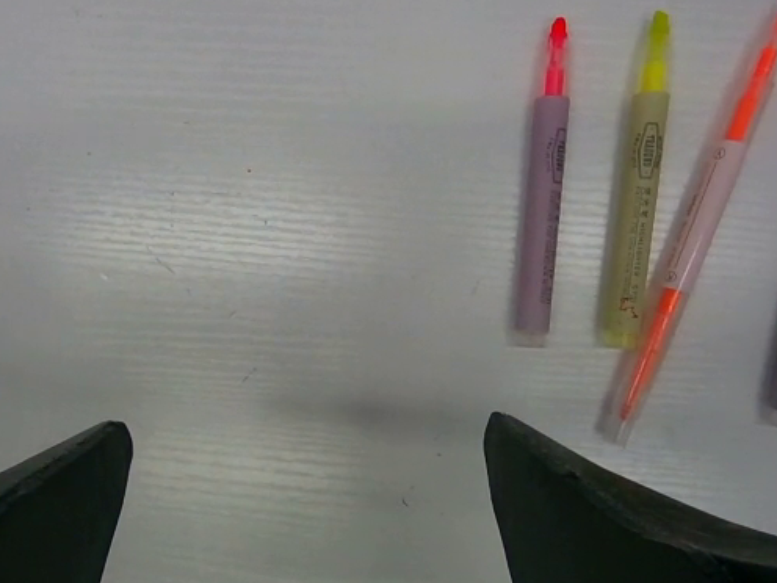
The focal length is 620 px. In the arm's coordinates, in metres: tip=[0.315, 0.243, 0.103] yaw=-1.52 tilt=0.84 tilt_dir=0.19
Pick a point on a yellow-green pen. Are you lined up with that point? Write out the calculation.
Yellow-green pen: pixel (649, 105)
Going straight down, the gripper lands at: (346, 398)
Offset right in the image ≈ 0.098 m
Offset up in the image ≈ 0.093 m
Image right, in the arm's axes = (cos(yaw), sin(yaw)) = (cos(-1.52), sin(-1.52)) = (0.051, -0.999)
Image up, in the arm's axes = (-sin(yaw), cos(yaw)) = (0.999, 0.051)
Move = offset right · image right + offset up · image up = 0.098 · (0.051, -0.999) + 0.093 · (0.999, 0.051) = (0.098, -0.093) m
New position = tip + move = (0.315, 0.243) + (0.098, -0.093) = (0.413, 0.150) m
Length of the move = √(0.098² + (-0.093)²) = 0.135 m
Lined up (within 0.02 m)? 0.135 ≥ 0.02, so no
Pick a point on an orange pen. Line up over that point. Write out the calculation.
Orange pen: pixel (708, 201)
Going straight down, the gripper lands at: (346, 398)
Offset right in the image ≈ 0.118 m
Offset up in the image ≈ 0.064 m
Image right, in the arm's axes = (cos(yaw), sin(yaw)) = (cos(-1.52), sin(-1.52)) = (0.051, -0.999)
Image up, in the arm's axes = (-sin(yaw), cos(yaw)) = (0.999, 0.051)
Move = offset right · image right + offset up · image up = 0.118 · (0.051, -0.999) + 0.064 · (0.999, 0.051) = (0.070, -0.115) m
New position = tip + move = (0.315, 0.243) + (0.070, -0.115) = (0.385, 0.128) m
Length of the move = √(0.070² + (-0.115)²) = 0.135 m
Lined up already (within 0.02 m)? 0.135 ≥ 0.02, so no
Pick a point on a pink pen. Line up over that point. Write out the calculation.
Pink pen: pixel (549, 133)
Going straight down, the gripper lands at: (346, 398)
Offset right in the image ≈ 0.067 m
Offset up in the image ≈ 0.087 m
Image right, in the arm's axes = (cos(yaw), sin(yaw)) = (cos(-1.52), sin(-1.52)) = (0.051, -0.999)
Image up, in the arm's axes = (-sin(yaw), cos(yaw)) = (0.999, 0.051)
Move = offset right · image right + offset up · image up = 0.067 · (0.051, -0.999) + 0.087 · (0.999, 0.051) = (0.090, -0.062) m
New position = tip + move = (0.315, 0.243) + (0.090, -0.062) = (0.405, 0.181) m
Length of the move = √(0.090² + (-0.062)²) = 0.109 m
Lined up already (within 0.02 m)? 0.109 ≥ 0.02, so no
